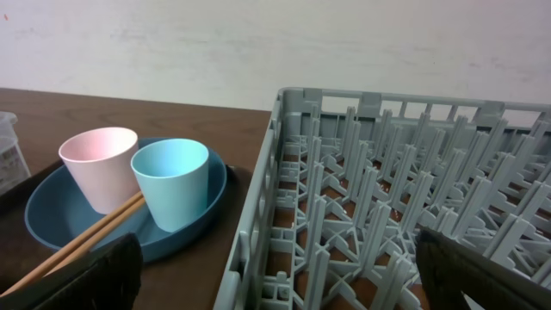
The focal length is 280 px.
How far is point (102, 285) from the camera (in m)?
0.076
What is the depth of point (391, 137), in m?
0.400
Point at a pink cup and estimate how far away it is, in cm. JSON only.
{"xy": [84, 149], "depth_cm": 31.4}
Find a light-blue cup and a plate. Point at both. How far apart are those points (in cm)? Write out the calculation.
Light-blue cup: at (170, 162), depth ≈ 31.4 cm
Plate: at (60, 213), depth ≈ 30.4 cm
Difference across the image ≈ 13.1 cm
Depth difference = 31.4 - 30.4 = 1.0 cm
Distance = √(difference across the image² + depth difference²) = √(13.1² + 1.0²) = 13.1 cm
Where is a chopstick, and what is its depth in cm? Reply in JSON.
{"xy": [71, 252], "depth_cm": 21.9}
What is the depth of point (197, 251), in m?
0.292
